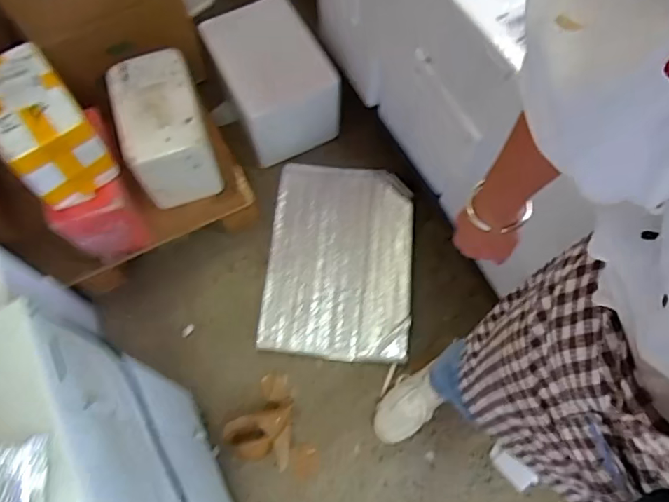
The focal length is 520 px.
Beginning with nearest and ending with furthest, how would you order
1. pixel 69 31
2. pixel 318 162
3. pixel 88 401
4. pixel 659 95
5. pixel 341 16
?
pixel 659 95 < pixel 88 401 < pixel 69 31 < pixel 341 16 < pixel 318 162

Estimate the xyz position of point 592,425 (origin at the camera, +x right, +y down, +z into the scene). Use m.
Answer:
(0.194, 0.131, 0.394)

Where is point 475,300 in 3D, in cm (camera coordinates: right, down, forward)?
(32.8, 11.5, 122.2)

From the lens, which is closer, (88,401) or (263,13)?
(88,401)

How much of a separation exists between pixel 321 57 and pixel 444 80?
47.3 centimetres

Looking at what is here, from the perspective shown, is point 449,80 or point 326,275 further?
point 326,275

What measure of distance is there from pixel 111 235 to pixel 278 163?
1.562 feet

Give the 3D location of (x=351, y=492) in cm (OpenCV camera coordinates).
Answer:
(3.5, 50.2, 109.1)

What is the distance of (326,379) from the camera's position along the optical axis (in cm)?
116.9

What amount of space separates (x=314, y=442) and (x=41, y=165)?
749 mm

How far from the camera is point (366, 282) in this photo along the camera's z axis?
1.246 m

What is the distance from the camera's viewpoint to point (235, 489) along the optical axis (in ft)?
3.554

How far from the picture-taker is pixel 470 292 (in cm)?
123.2

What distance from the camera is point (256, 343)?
1.185 metres

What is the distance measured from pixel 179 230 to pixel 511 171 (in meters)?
0.840

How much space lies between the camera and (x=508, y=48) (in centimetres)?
70.7

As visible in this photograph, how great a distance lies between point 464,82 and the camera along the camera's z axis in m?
0.852

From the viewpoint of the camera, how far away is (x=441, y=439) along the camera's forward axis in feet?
3.638

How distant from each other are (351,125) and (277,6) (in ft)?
1.114

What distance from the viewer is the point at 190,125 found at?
3.524 feet

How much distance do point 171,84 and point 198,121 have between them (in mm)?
102

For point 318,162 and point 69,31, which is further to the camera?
point 318,162

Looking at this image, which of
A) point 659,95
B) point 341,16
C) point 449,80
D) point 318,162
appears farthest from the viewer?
point 318,162
